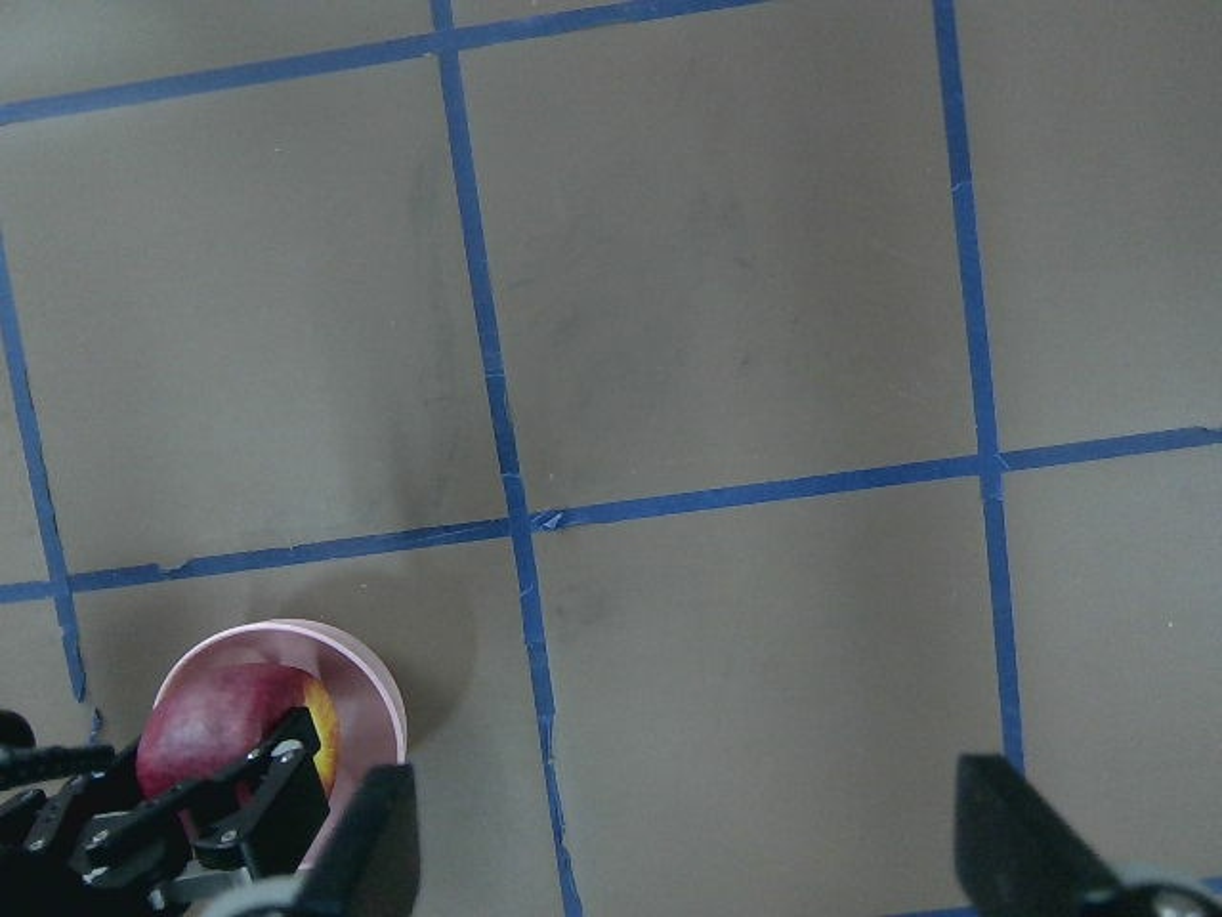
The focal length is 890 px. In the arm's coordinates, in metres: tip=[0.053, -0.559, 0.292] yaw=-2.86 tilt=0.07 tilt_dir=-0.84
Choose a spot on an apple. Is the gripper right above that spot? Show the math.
Apple: at (210, 721)
Where the gripper would land: (661, 549)
Offset right in the image ≈ -0.189 m
Offset up in the image ≈ -0.055 m
Image right, in the arm's axes = (cos(yaw), sin(yaw)) = (cos(-2.86), sin(-2.86)) = (-0.961, -0.278)
Image up, in the arm's axes = (-sin(yaw), cos(yaw)) = (0.278, -0.961)
Move = offset right × image right + offset up × image up = -0.189 × (-0.961, -0.278) + (-0.055) × (0.278, -0.961) = (0.166, 0.105) m
New position = tip + move = (0.053, -0.559) + (0.166, 0.105) = (0.219, -0.454) m
Length of the move = √(0.166² + 0.105²) = 0.196 m
Lined up (within 0.02 m)? 0.196 ≥ 0.02, so no
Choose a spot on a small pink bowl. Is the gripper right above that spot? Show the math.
Small pink bowl: at (371, 711)
Where the gripper would land: (661, 549)
Offset right in the image ≈ -0.144 m
Offset up in the image ≈ -0.074 m
Image right, in the arm's axes = (cos(yaw), sin(yaw)) = (cos(-2.86), sin(-2.86)) = (-0.961, -0.278)
Image up, in the arm's axes = (-sin(yaw), cos(yaw)) = (0.278, -0.961)
Move = offset right × image right + offset up × image up = -0.144 × (-0.961, -0.278) + (-0.074) × (0.278, -0.961) = (0.118, 0.111) m
New position = tip + move = (0.053, -0.559) + (0.118, 0.111) = (0.171, -0.448) m
Length of the move = √(0.118² + 0.111²) = 0.162 m
Lined up (within 0.02 m)? 0.162 ≥ 0.02, so no
